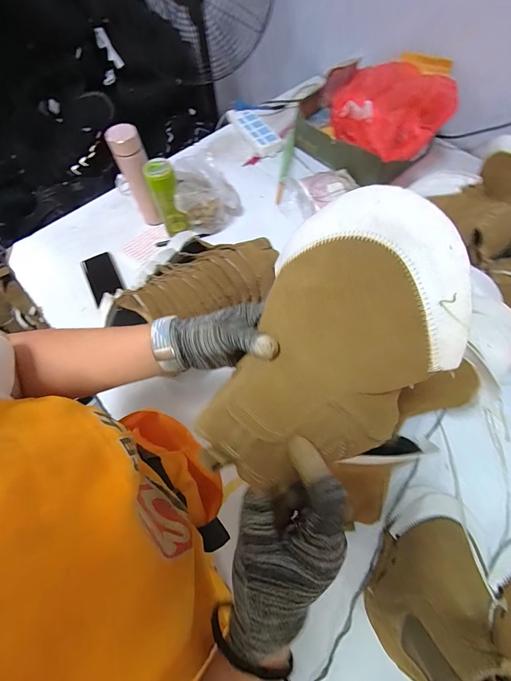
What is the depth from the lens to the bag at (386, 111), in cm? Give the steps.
Edge pixels: (330, 108), (457, 108)
Actual span across the line of sight ~ 33.3 cm
Span in the image = 457 - 330 = 127 px
Focal length ~ 310 px
Depth = focal length * actual span / span in the image = 310 * 33.3 / 127 = 81.3 cm
